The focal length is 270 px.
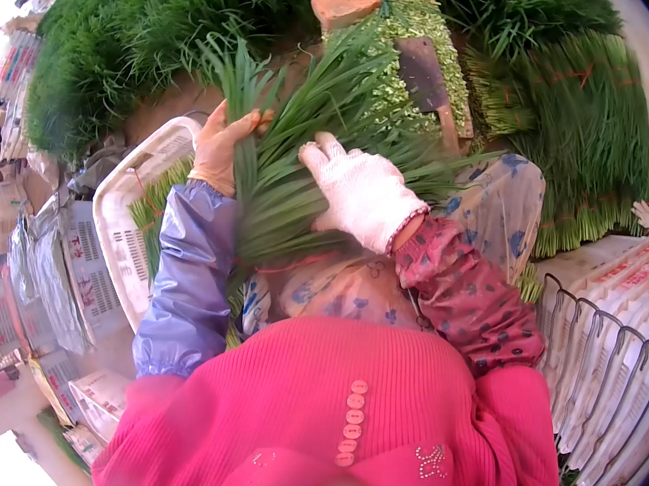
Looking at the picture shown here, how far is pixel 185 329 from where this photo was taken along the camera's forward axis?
24.6cm

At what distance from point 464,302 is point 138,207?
35.53 inches

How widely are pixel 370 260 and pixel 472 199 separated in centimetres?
19.1

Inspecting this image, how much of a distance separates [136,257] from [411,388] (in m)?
0.861

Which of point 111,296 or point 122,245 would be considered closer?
point 122,245

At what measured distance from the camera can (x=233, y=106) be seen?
0.294 m

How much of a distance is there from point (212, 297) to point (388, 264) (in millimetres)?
219

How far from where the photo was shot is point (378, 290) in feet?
0.954

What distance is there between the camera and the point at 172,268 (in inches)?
10.91

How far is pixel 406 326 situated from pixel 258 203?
22.7 centimetres

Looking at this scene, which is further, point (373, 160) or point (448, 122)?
point (448, 122)

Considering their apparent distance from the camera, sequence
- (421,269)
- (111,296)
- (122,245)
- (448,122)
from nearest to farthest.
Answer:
(421,269) → (448,122) → (122,245) → (111,296)

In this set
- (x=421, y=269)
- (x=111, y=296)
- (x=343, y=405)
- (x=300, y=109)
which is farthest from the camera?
(x=111, y=296)

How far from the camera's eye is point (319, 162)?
0.967ft

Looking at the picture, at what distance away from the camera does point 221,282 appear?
12.55 inches

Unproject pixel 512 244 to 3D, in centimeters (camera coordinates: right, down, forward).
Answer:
(28.8, 0.4, 32.9)

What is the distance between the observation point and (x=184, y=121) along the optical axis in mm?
499

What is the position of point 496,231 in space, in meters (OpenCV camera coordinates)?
(0.261, -0.017, 0.340)

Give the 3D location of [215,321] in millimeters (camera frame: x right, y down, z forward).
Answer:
(-135, 98, 300)

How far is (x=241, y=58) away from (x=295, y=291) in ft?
1.068

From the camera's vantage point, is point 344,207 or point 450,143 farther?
point 450,143

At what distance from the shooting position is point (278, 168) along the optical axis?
32.8 cm

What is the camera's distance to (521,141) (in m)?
0.665
